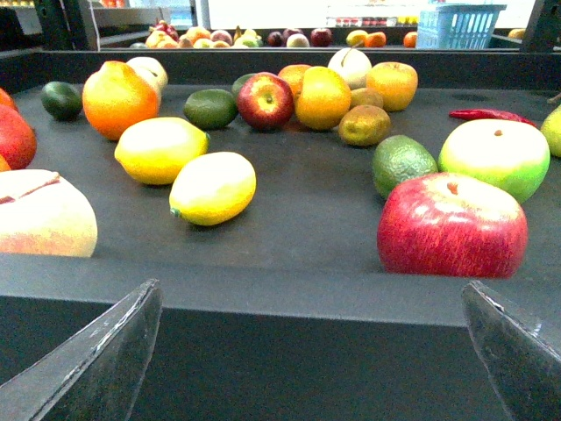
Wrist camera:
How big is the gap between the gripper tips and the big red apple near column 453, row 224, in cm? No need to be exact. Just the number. 12
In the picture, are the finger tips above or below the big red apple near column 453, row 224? below
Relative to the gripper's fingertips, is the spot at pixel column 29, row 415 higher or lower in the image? lower
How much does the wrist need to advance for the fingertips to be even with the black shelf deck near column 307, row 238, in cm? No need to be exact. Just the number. 17
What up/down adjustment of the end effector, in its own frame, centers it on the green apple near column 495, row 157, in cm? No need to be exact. 3 down
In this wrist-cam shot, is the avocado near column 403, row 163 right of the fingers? yep
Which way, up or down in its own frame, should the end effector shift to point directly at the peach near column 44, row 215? down
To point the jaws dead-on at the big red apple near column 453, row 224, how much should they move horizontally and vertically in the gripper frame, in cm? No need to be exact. 8 right, 3 down
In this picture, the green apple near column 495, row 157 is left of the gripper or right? right
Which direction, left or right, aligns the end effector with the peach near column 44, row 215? left
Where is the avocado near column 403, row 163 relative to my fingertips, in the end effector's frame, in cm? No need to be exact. 10 right, 4 down, 21 forward
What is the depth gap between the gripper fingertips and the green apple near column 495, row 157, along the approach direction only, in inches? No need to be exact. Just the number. 7
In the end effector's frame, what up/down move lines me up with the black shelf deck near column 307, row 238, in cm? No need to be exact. 9 down
